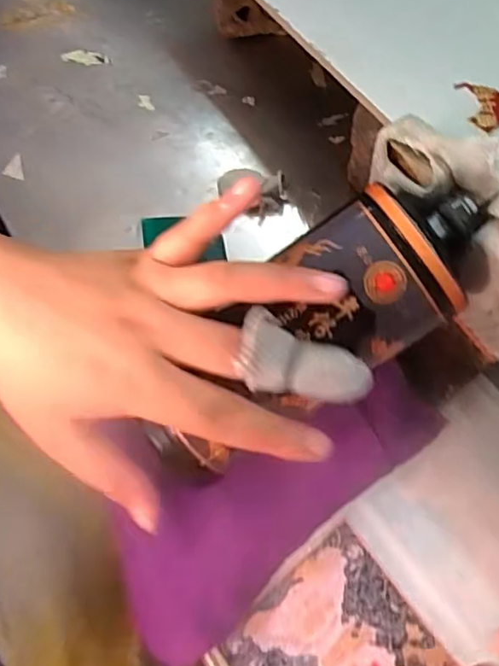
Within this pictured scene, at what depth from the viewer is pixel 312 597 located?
1.236ft

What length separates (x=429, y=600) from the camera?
376 mm

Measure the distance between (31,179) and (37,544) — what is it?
0.268 meters

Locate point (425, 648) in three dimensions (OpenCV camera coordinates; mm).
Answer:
(97, 164, 366)

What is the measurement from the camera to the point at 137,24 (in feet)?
1.822

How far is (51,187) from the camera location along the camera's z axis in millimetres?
500

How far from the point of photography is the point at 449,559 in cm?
38.3

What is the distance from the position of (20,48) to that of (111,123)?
13.6 cm

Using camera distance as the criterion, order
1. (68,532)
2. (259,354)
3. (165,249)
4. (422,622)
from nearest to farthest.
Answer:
1. (259,354)
2. (165,249)
3. (422,622)
4. (68,532)

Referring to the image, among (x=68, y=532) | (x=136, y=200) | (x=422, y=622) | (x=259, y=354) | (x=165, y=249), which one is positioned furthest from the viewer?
(x=136, y=200)

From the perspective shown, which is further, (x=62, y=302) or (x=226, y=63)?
(x=226, y=63)

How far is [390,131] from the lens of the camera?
1.029ft

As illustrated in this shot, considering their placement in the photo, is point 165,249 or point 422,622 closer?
point 165,249

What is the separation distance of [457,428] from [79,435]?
23.5 centimetres

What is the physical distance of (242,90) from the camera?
20.15 inches

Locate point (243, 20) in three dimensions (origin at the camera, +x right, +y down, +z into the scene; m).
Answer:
(-0.006, -0.283, 0.510)

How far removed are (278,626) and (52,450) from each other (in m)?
0.166

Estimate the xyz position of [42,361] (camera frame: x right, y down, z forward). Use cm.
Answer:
(-9.1, 0.9, 28.7)

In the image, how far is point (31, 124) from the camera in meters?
0.520

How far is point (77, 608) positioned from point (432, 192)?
322mm

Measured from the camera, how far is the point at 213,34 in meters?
0.524

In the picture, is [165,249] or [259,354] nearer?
[259,354]

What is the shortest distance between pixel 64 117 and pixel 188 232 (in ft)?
0.983
